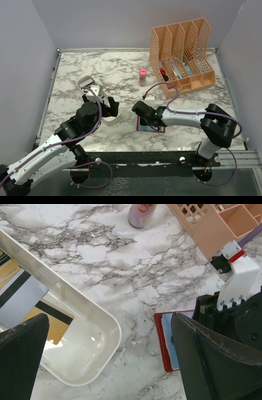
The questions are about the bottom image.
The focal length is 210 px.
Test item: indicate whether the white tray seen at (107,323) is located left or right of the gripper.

left

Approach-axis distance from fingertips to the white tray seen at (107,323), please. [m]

0.08

